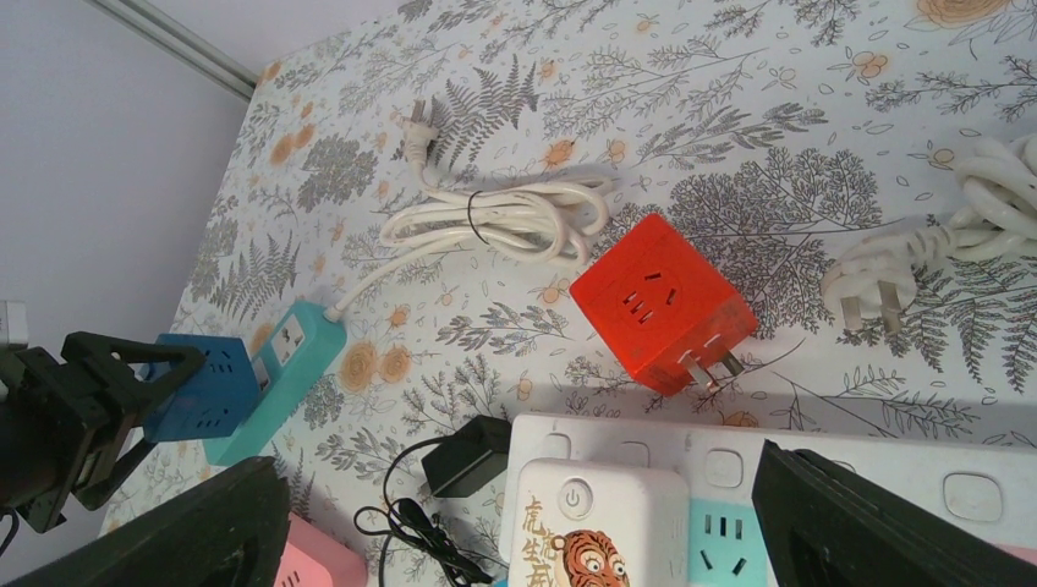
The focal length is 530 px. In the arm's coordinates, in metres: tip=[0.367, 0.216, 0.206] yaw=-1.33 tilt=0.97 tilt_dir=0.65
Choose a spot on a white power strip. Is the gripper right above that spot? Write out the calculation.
White power strip: pixel (970, 482)
Going straight down, the gripper lands at: (728, 511)
Offset right in the image ≈ 0.083 m
Offset up in the image ≈ 0.007 m
Image right, in the arm's axes = (cos(yaw), sin(yaw)) = (cos(-1.33), sin(-1.33)) = (0.238, -0.971)
Image up, in the arm's axes = (-sin(yaw), cos(yaw)) = (0.971, 0.238)
Move = offset right * image right + offset up * image up = 0.083 * (0.238, -0.971) + 0.007 * (0.971, 0.238) = (0.027, -0.079) m
New position = tip + move = (0.367, 0.216) + (0.027, -0.079) = (0.394, 0.137) m
Distance to move = sqrt(0.027^2 + (-0.079)^2) = 0.083 m
Lined up (within 0.02 m)? 0.083 >= 0.02, so no
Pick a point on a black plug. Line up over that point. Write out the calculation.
Black plug: pixel (466, 461)
Going straight down, the gripper lands at: (728, 511)
Offset right in the image ≈ -0.137 m
Offset up in the image ≈ 0.028 m
Image right, in the arm's axes = (cos(yaw), sin(yaw)) = (cos(-1.33), sin(-1.33)) = (0.238, -0.971)
Image up, in the arm's axes = (-sin(yaw), cos(yaw)) = (0.971, 0.238)
Move = offset right * image right + offset up * image up = -0.137 * (0.238, -0.971) + 0.028 * (0.971, 0.238) = (-0.005, 0.140) m
New position = tip + move = (0.367, 0.216) + (-0.005, 0.140) = (0.362, 0.356) m
Distance to move = sqrt((-0.005)^2 + 0.140^2) = 0.140 m
Lined up before moving (within 0.02 m)? 0.140 >= 0.02, so no
